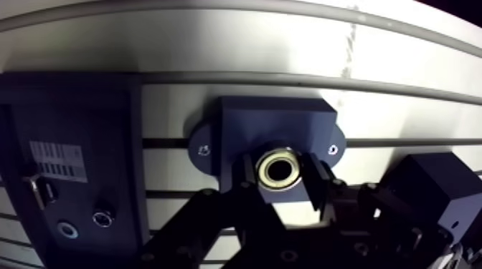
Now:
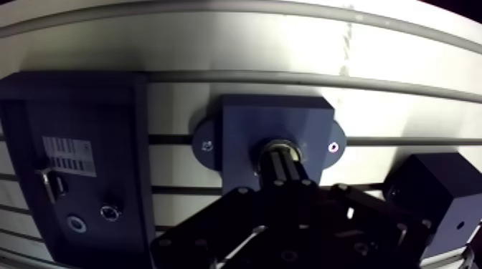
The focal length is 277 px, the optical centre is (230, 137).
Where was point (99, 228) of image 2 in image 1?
[91, 234]
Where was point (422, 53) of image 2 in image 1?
[421, 55]
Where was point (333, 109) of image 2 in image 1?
[335, 111]
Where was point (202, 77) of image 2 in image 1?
[199, 78]
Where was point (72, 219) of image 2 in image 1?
[62, 226]
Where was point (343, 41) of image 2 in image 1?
[346, 42]
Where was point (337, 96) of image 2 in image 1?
[338, 99]
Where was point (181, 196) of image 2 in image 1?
[176, 200]
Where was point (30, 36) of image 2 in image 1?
[15, 35]
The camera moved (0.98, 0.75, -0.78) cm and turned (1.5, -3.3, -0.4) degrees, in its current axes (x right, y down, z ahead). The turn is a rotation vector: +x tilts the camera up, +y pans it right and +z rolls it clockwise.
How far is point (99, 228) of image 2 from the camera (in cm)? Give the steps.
Match in image 1: (91, 234)
Lens distortion: too large to triangulate
Depth by eye ≈ 24.7 cm
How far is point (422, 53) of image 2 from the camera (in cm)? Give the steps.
Match in image 1: (421, 55)
Lens distortion: too large to triangulate
Depth by eye ≈ 17.6 cm
